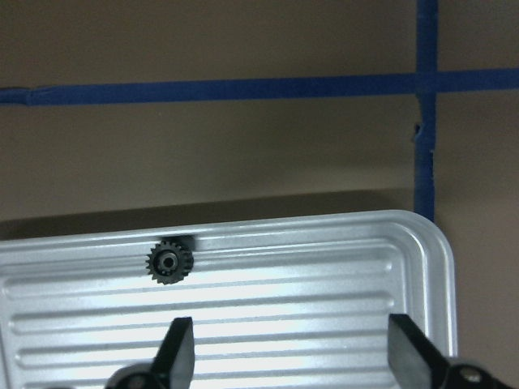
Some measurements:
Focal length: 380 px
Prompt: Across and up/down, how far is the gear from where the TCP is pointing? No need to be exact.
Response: Left by 6 cm; up by 2 cm.

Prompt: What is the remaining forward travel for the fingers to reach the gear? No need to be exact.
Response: Around 3 cm.

